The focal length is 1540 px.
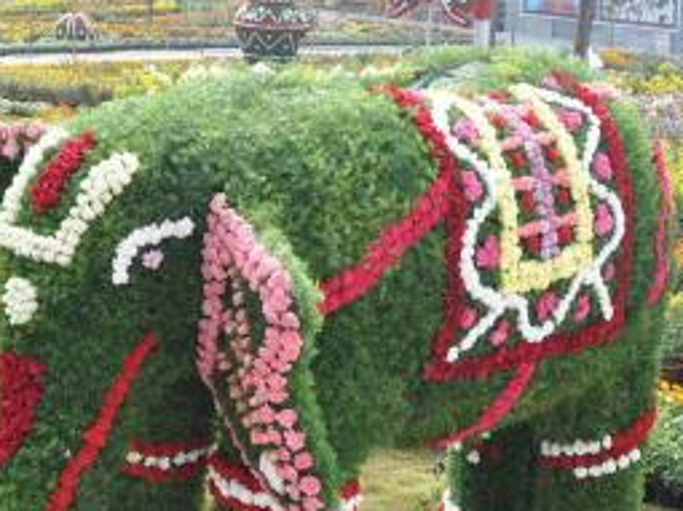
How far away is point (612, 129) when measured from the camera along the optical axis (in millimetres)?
7532

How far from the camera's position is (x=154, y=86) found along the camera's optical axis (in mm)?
6772

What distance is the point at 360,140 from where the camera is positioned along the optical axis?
6.36m

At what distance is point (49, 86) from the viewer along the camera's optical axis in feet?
82.0

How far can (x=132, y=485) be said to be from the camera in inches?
258

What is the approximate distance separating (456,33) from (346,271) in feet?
110

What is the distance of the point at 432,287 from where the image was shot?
644 centimetres

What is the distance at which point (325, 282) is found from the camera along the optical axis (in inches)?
237

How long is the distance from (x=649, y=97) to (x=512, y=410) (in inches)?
730

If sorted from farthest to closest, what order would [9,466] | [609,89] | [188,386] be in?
1. [609,89]
2. [188,386]
3. [9,466]

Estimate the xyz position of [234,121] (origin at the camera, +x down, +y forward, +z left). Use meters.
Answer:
(-0.53, 6.11, 0.42)

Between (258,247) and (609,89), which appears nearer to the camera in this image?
(258,247)

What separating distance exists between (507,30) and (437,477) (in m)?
32.8

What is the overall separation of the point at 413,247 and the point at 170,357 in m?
1.16

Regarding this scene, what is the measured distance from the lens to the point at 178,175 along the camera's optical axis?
580 cm

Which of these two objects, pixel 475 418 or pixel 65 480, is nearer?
pixel 65 480

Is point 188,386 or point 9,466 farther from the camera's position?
point 188,386

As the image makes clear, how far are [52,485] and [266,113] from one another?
1782mm

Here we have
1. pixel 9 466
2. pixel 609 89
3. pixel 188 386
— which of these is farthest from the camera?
pixel 609 89

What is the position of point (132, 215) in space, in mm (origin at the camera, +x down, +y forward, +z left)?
(-146, 5659, 760)

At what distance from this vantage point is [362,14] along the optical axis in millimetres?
44346

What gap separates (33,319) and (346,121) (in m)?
1.64

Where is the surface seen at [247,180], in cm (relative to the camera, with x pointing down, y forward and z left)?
(-28, 589, 36)
